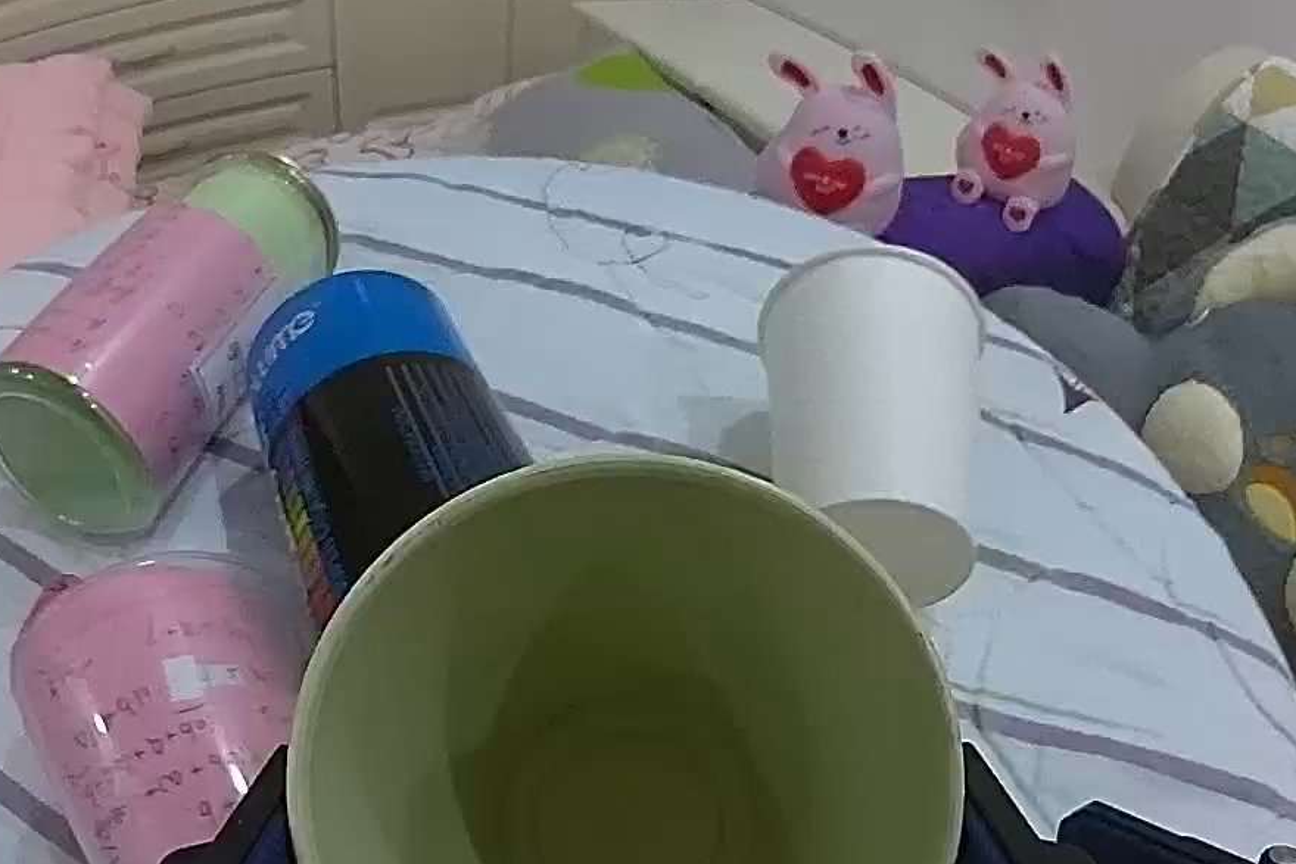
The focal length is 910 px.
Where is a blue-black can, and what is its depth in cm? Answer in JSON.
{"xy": [373, 402], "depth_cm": 20.2}
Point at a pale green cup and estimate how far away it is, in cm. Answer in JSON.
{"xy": [626, 786], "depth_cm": 15.4}
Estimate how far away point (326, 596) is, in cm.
18.2
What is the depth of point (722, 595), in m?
0.128
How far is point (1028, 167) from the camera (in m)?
0.727
